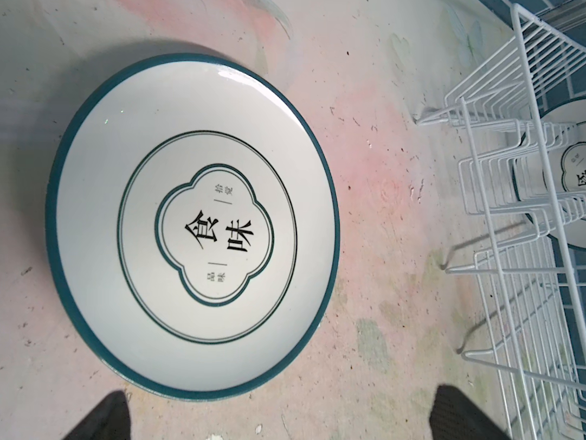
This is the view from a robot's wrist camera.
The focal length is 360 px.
The side-to-side move that centers the gripper on the round plate at pixel (191,204) is 5.1 cm to the left.
Along the gripper's pointing direction, the round plate at pixel (191,204) lies ahead of the fingertips by 13.1 cm.
